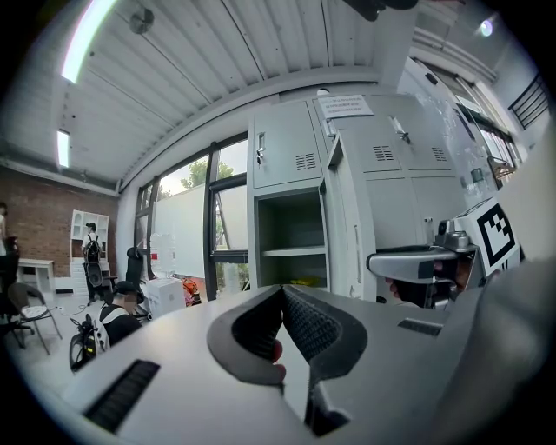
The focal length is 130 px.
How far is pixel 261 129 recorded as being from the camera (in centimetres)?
51.7

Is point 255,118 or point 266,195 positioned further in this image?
point 255,118

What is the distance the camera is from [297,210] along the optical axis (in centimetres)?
82.7

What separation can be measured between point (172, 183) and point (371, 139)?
8.643 ft

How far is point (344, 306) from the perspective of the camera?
0.068 m

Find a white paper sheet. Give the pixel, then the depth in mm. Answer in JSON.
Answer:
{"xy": [345, 106], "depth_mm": 418}

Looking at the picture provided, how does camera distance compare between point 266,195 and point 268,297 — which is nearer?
point 268,297

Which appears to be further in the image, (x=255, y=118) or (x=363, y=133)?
(x=255, y=118)

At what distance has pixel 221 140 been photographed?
1548 mm

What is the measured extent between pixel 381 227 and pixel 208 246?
150.6cm

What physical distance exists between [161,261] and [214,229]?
2.143 ft

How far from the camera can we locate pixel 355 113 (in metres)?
0.401

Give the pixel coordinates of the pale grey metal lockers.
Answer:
[408,173]

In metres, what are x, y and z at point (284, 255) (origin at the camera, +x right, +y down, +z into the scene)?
(0.018, 0.113, 0.437)

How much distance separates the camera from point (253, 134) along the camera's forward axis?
528 millimetres

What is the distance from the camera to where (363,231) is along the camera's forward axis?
16.0 centimetres

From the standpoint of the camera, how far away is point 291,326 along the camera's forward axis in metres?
0.087

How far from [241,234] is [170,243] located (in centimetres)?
74.9

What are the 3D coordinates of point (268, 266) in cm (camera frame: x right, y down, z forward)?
(-4.8, 19.1, 54.6)
